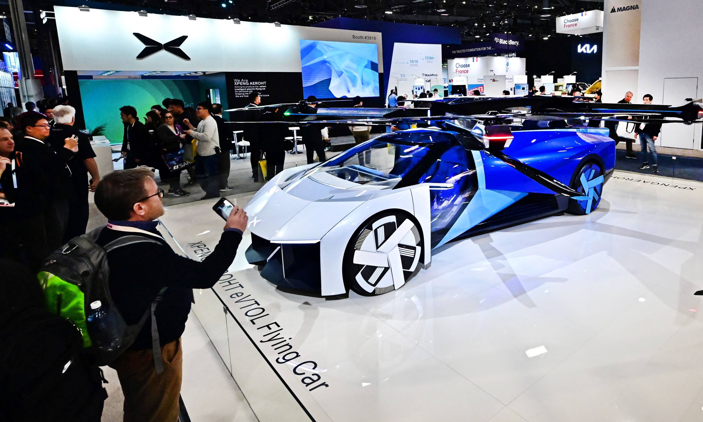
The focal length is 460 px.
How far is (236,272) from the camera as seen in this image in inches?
153

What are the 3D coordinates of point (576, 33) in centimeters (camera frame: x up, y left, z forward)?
(541, -685, 1413)

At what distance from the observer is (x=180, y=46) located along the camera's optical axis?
1054 centimetres

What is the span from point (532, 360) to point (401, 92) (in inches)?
584

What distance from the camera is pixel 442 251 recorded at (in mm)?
4294

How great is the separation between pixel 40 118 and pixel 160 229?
1.91 meters

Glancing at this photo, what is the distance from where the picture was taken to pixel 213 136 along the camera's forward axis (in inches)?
250

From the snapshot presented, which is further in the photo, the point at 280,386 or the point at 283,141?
the point at 283,141

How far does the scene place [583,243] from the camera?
14.4 feet

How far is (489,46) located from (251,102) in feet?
48.3

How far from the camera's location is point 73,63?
9.20 meters

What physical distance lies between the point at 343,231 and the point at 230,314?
1.02 metres

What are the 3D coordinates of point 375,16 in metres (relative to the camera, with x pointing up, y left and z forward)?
(8.78, -1.08, 20.78)

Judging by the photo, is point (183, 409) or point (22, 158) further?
point (22, 158)

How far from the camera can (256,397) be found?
2.17m

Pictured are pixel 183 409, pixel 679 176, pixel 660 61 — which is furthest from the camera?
pixel 660 61

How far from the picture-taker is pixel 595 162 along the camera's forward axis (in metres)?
5.15

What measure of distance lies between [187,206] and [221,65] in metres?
6.16

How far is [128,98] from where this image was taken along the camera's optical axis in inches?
563

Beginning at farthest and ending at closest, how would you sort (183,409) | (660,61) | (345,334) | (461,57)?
(461,57) → (660,61) → (345,334) → (183,409)

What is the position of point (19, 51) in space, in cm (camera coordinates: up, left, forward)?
(220, 457, 629)

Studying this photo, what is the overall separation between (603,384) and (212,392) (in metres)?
2.03

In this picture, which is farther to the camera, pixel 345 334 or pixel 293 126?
pixel 293 126
